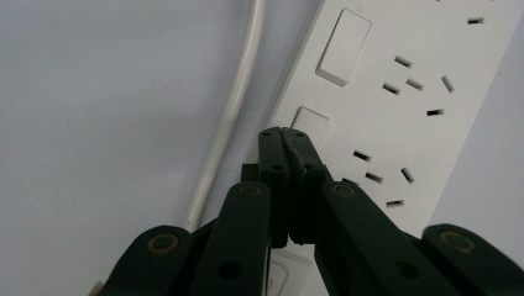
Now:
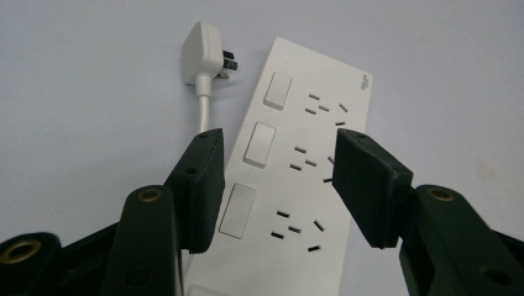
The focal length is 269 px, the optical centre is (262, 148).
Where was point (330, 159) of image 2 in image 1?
[445, 81]
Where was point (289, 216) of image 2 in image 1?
[370, 159]
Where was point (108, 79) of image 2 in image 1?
out of view
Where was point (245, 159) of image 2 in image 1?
[318, 70]
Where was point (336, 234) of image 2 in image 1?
[427, 188]
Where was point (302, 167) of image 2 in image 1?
[400, 89]
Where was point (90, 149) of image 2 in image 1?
[97, 35]
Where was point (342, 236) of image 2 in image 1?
[436, 191]
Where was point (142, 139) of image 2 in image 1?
[168, 25]
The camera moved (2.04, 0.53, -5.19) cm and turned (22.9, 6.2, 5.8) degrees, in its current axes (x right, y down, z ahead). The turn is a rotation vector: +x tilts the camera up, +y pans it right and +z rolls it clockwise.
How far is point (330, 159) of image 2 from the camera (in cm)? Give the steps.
Same point in image 1: (445, 81)
Lens distortion: small
With the camera's turn undone = (445, 81) rotated by (-22.9, -6.2, -5.8) degrees = (399, 176)
Disparity in x = 399 - 330 = 69 px
Pixels from centre = 399 - 262 = 137 px
Depth = (focal length · move right - pixels from centre · move ahead) / disparity = (269 · 2.04 - 137 · (-5.19)) / 69 = (548.76 - (-711.03)) / 69 = 1259.79 / 69 = 18.3 cm
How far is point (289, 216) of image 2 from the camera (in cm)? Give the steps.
Same point in image 1: (370, 159)
Lens distortion: small
With the camera's turn undone = (370, 159) rotated by (-22.9, -6.2, -5.8) degrees = (352, 261)
Disparity in x = 352 - 289 = 63 px
Pixels from centre = 352 - 262 = 90 px
Depth = (focal length · move right - pixels from centre · move ahead) / disparity = (269 · 2.04 - 90 · (-5.19)) / 63 = (548.76 - (-467.1)) / 63 = 1015.86 / 63 = 16.1 cm
